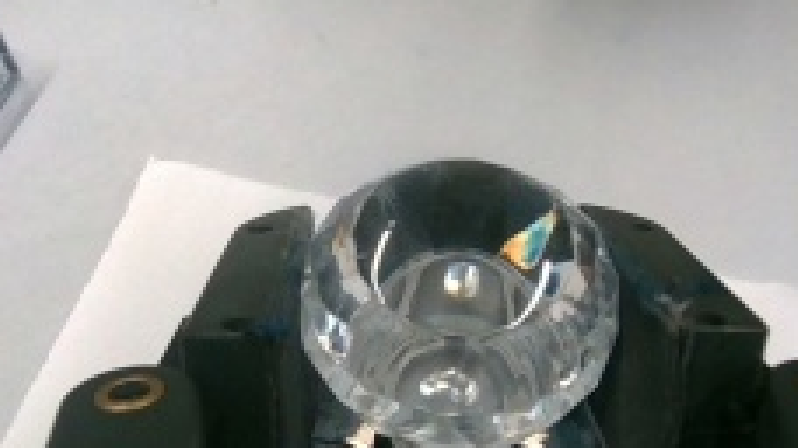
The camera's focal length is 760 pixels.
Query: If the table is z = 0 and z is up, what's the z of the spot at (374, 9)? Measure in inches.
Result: 0.0
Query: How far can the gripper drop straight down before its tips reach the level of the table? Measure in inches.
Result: 1.7
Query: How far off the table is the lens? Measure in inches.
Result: 5.2
